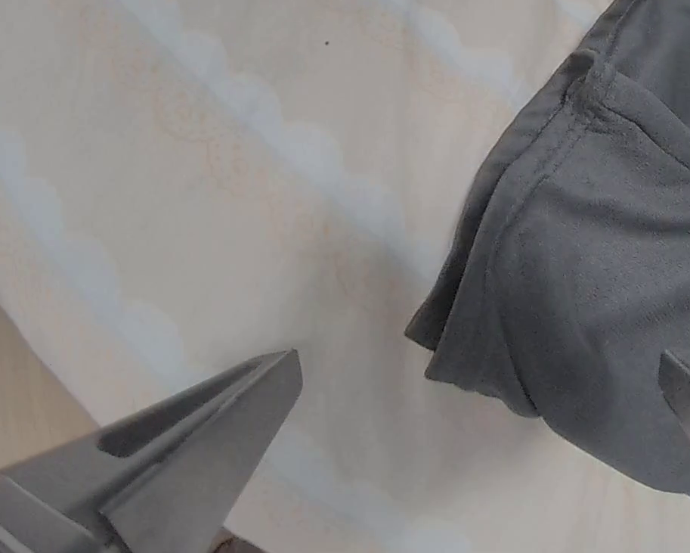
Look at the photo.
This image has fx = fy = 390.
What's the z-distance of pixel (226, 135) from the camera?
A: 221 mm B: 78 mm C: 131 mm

C

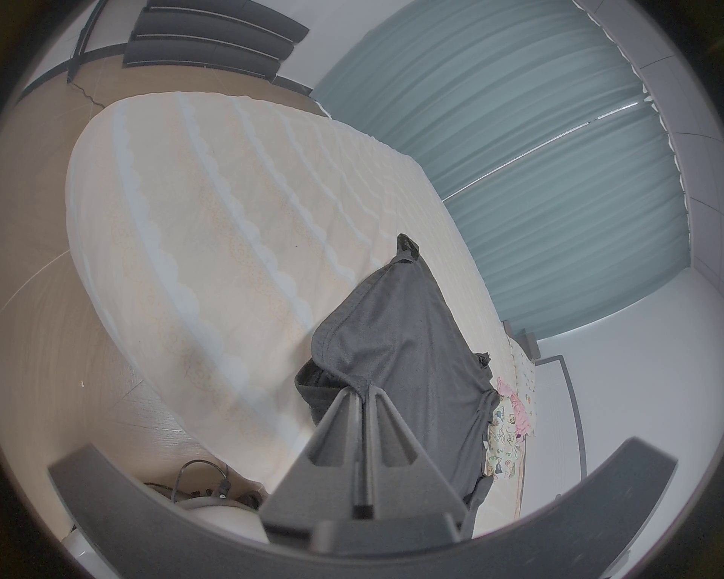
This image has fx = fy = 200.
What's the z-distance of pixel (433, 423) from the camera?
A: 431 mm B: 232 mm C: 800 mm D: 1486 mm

B

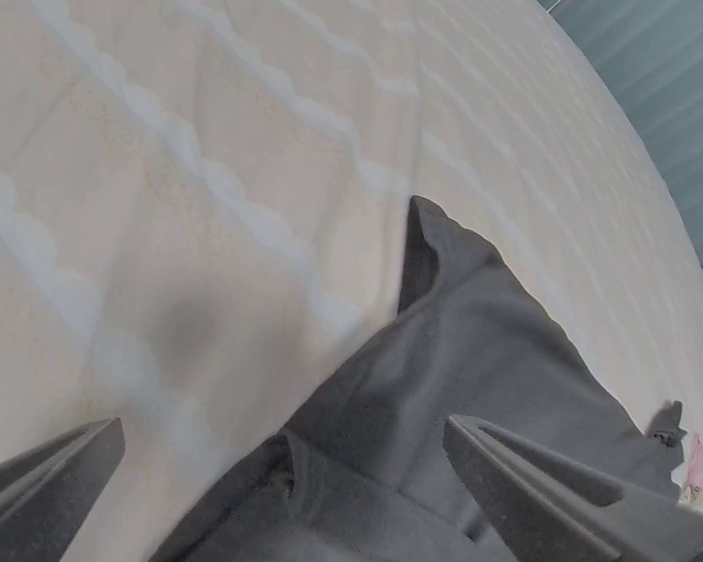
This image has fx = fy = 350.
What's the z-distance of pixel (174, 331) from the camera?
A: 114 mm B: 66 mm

A

